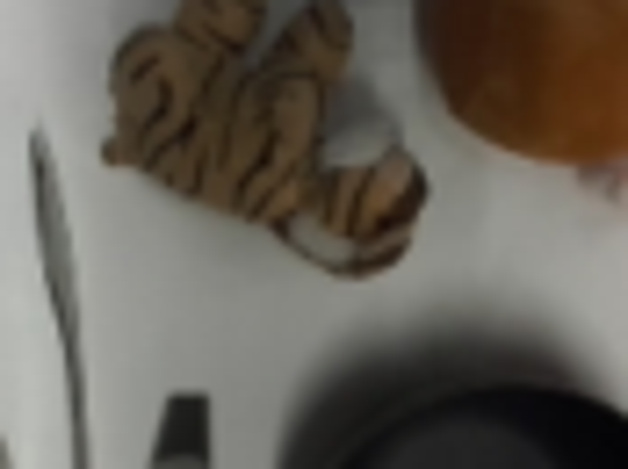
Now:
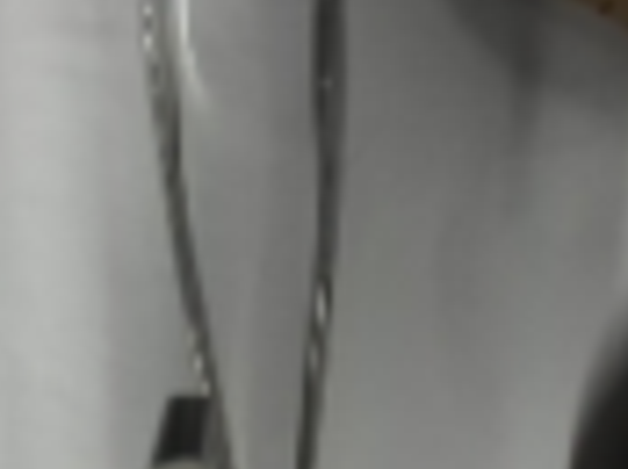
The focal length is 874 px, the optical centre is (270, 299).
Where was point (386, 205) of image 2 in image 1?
[117, 339]
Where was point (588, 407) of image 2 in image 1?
[283, 463]
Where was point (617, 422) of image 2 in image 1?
out of view
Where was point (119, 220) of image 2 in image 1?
out of view
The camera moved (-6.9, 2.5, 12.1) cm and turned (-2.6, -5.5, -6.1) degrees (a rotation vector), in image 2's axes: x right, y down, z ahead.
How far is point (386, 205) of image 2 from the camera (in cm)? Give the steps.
Match in image 1: (117, 339)
Lens distortion: small
Corrected for the turn = (117, 339) rotated by (2.6, 5.5, 6.1) degrees = (201, 287)
Shift in x = 201 - 386 = -185 px
Pixels from centre = 201 - 270 = -69 px
Depth = (focal length · move right - pixels from centre · move ahead) / shift = (874 · (-6.9) - (-69) · 12.1) / (-185) = (-6030.6 - (-834.9)) / (-185) = -5195.7 / (-185) = 28.1 cm
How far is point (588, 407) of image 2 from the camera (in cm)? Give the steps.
Match in image 1: (283, 463)
Lens distortion: small
Corrected for the turn = (283, 463) rotated by (2.6, 5.5, 6.1) degrees = (351, 428)
Shift in x = 351 - 588 = -237 px
Pixels from centre = 351 - 270 = 81 px
Depth = (focal length · move right - pixels from centre · move ahead) / shift = (874 · (-6.9) - 81 · 12.1) / (-237) = (-6030.6 - 980.1) / (-237) = -7010.7 / (-237) = 29.6 cm
